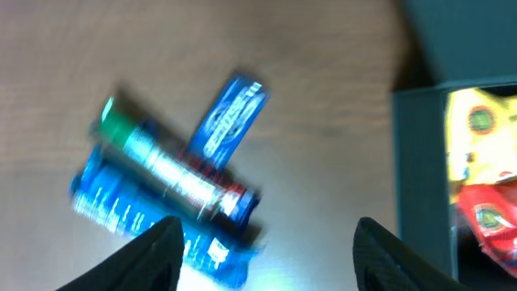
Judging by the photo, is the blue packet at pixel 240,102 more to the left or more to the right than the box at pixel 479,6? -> left
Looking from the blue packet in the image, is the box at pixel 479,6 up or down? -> up
